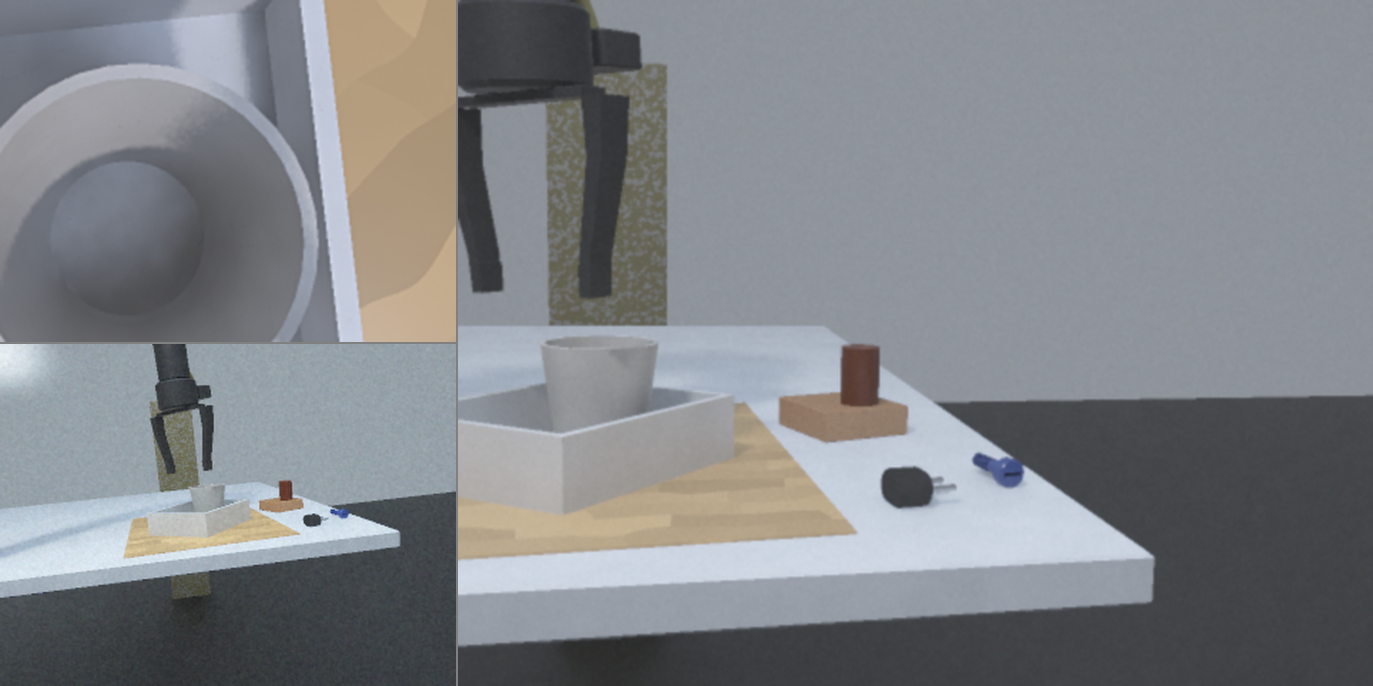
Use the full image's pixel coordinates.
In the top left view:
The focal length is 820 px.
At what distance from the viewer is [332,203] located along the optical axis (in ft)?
0.715

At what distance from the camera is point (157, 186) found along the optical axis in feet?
0.817

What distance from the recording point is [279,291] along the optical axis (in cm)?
18.3

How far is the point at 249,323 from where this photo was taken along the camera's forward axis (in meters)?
0.189

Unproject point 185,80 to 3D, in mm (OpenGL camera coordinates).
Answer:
(-9, 19, -174)

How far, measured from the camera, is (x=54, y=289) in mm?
227

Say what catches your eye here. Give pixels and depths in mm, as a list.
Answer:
- cup [138,243]: 247 mm

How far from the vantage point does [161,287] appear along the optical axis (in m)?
0.247

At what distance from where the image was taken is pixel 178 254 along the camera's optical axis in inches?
9.79

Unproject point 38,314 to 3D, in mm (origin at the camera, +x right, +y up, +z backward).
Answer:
(-47, -35, -198)

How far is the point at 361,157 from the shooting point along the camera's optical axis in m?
0.267
